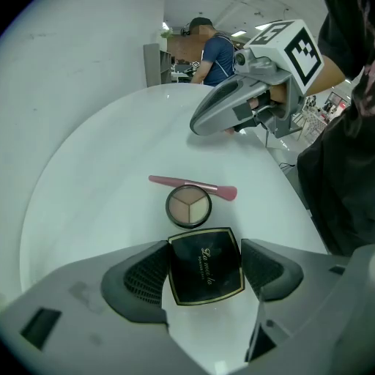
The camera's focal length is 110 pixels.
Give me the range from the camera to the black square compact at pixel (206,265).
I'd estimate 0.081 m.
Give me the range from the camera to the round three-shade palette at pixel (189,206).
I'd estimate 0.114 m.
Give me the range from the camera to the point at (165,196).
I'd estimate 0.137 m.
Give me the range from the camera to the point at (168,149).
I'd estimate 0.181 m.
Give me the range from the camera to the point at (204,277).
I'd estimate 0.076 m.
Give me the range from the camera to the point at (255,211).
I'd estimate 0.125 m.
